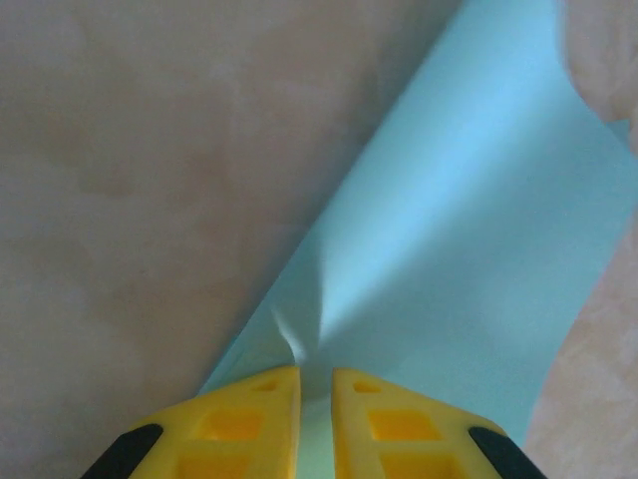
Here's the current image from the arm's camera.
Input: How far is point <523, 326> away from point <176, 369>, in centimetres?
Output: Around 10.1 centimetres, point to point.
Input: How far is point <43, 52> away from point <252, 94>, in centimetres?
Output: Around 3.6 centimetres, point to point.
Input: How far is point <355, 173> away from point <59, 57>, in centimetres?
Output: Around 6.0 centimetres, point to point.
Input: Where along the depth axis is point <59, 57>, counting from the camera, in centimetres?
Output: Point <59, 57> sits about 6.6 centimetres away.
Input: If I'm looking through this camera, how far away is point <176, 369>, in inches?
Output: 3.3 inches from the camera.
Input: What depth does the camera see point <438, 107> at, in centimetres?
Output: It's about 9.4 centimetres away.
